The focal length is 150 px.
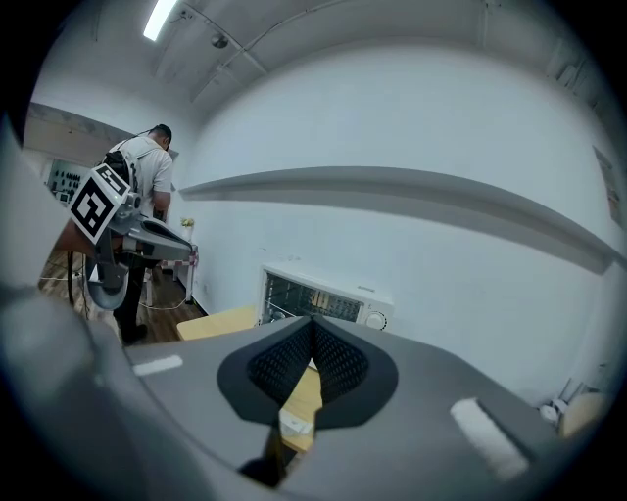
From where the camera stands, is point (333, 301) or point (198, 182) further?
point (198, 182)

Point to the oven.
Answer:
(318, 293)

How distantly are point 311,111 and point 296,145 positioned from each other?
0.28 metres

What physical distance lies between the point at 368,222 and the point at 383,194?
164 mm

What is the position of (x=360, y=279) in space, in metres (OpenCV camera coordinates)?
(0.230, 0.168, 0.711)

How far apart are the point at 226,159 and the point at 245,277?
3.529 feet

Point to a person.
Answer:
(147, 165)

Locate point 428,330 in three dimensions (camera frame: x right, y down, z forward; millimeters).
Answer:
(537, 397, 537)

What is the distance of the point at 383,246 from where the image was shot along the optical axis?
67.2 cm

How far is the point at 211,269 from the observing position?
4.540 feet

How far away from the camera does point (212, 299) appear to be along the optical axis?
135.5 centimetres

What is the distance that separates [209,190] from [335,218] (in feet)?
5.57

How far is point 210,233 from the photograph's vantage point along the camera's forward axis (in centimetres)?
144.0

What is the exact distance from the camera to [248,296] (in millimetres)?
1075

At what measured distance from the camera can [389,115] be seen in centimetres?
53.0

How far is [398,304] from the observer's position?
616 millimetres

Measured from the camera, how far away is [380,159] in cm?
54.6

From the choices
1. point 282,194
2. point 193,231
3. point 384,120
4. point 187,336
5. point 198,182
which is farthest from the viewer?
point 193,231

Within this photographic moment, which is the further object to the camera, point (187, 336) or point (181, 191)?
point (181, 191)
